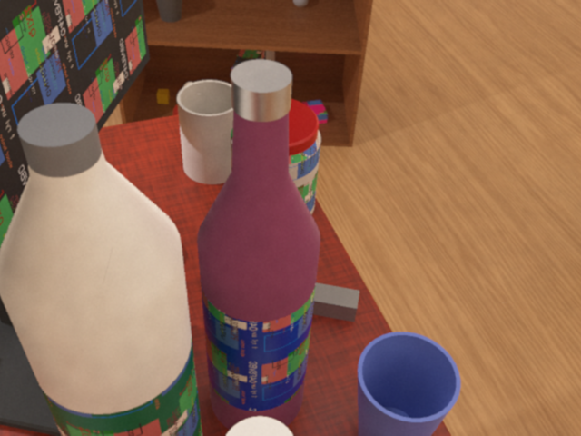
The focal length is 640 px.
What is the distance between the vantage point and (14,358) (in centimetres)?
52.9

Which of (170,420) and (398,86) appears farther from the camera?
(398,86)

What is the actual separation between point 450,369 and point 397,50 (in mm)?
1926

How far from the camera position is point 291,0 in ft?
5.859

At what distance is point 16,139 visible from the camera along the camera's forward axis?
1.521ft

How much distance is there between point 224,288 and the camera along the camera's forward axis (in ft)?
1.242

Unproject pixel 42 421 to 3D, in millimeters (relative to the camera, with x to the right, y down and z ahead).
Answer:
(-188, 154, 491)

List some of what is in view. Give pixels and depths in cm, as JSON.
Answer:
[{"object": "cup", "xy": [405, 386], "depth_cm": 49.7}, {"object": "block", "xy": [335, 302], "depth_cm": 57.1}, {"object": "bottle", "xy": [97, 288], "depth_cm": 28.4}]

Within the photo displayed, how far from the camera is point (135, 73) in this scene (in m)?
0.662

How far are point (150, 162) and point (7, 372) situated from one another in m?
0.289

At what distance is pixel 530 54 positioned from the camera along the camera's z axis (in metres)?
2.251

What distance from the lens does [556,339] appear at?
1.370 meters

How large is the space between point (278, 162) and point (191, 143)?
1.156ft

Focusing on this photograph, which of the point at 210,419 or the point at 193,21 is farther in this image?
the point at 193,21

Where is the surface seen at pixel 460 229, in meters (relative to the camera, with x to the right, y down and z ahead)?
(0.432, 0.029, 1.601)

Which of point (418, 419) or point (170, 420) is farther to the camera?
point (418, 419)

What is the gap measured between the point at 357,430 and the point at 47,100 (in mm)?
353

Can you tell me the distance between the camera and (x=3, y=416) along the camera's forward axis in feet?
1.616
